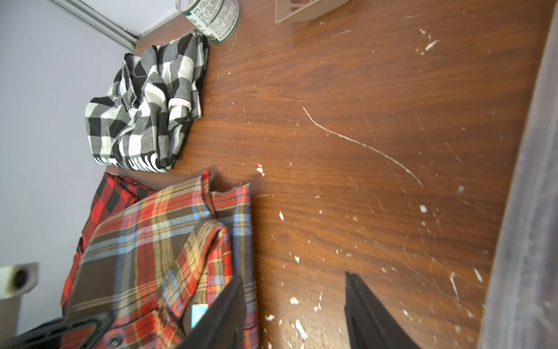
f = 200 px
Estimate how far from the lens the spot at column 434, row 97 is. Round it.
18cm
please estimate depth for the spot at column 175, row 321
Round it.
23cm
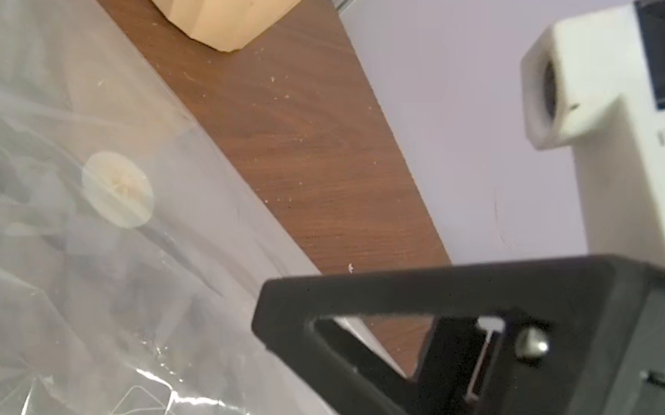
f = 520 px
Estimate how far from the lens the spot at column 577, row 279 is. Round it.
12cm
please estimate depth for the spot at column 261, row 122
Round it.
48cm
